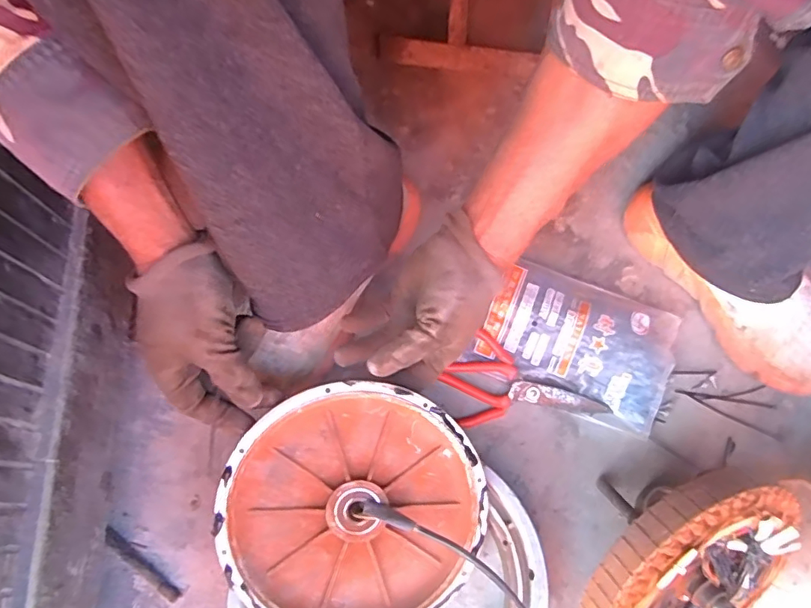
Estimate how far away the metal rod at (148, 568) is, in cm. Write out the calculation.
Endpoints: (105, 530), (178, 600)
Physical size ≈ 9.1 cm
Size in pixels = √((178 − 105)² + (600 − 530)²) = 101 px
Focal length ≈ 520 px
Depth = focal length × physical size / size in pixels = 520 × 9.1 / 101 = 46.9 cm
